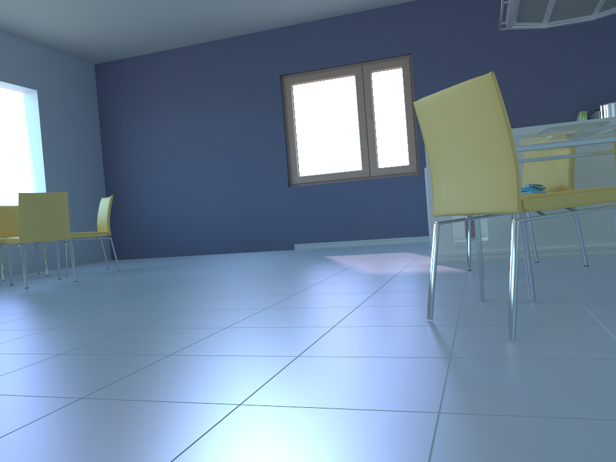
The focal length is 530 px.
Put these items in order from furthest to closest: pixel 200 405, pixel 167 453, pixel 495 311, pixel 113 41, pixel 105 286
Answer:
pixel 113 41, pixel 105 286, pixel 495 311, pixel 200 405, pixel 167 453

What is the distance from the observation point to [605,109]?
323cm

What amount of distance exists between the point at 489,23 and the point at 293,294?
13.4ft

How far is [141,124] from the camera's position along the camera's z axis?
6598 mm

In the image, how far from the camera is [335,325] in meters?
1.76

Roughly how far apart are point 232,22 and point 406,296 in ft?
14.7

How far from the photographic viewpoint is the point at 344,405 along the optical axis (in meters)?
1.02

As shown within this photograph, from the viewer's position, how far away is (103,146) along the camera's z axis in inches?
267

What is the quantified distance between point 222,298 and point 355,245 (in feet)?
11.0

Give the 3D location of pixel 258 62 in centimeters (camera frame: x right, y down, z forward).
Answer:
(-56, -192, 608)

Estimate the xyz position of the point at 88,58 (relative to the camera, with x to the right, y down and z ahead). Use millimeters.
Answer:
(-2682, -2110, 6508)

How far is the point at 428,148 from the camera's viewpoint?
1690 millimetres

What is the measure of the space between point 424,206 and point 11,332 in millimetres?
4271

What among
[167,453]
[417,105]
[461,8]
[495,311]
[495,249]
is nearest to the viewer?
[167,453]

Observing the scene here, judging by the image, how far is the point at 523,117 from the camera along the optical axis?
17.2 feet

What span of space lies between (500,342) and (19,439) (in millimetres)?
1106

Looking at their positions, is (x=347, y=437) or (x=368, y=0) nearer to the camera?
(x=347, y=437)

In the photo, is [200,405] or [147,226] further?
[147,226]

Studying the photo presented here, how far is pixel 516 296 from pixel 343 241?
4.48m

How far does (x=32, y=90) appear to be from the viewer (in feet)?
19.2

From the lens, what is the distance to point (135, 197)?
668cm

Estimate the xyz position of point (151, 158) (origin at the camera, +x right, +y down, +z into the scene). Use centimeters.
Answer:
(-192, -89, 658)

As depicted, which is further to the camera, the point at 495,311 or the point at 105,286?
the point at 105,286
